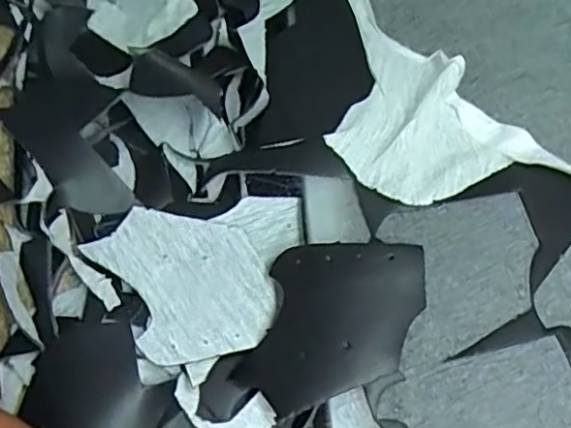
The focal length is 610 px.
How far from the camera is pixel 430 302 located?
1.266 ft

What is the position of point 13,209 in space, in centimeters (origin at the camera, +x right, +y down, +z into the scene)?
(-17.3, -0.3, 40.1)

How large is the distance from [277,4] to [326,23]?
0.146ft

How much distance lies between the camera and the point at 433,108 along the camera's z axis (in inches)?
17.17

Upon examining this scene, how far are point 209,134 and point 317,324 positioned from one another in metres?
0.169

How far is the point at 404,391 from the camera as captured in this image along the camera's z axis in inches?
14.29

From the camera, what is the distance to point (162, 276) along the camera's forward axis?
0.398 meters

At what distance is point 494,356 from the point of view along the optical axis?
37.2cm

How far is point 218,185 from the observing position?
437mm

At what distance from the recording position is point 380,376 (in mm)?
366

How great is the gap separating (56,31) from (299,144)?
7.13 inches

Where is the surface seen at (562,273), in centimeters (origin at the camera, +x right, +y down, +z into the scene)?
(18.4, 4.0, 39.6)

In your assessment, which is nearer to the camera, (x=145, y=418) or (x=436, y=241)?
(x=145, y=418)

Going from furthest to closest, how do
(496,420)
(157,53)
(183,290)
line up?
1. (157,53)
2. (183,290)
3. (496,420)

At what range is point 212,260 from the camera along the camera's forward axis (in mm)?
411

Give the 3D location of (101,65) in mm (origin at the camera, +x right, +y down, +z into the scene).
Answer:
(-131, -106, 447)

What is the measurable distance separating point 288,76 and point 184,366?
0.224 meters

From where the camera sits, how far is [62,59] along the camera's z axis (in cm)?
43.4

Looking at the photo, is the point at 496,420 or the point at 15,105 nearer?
the point at 496,420

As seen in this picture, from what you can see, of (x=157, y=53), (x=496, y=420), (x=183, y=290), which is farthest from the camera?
(x=157, y=53)

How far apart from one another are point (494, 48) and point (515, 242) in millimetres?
164

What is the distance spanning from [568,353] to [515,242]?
79mm
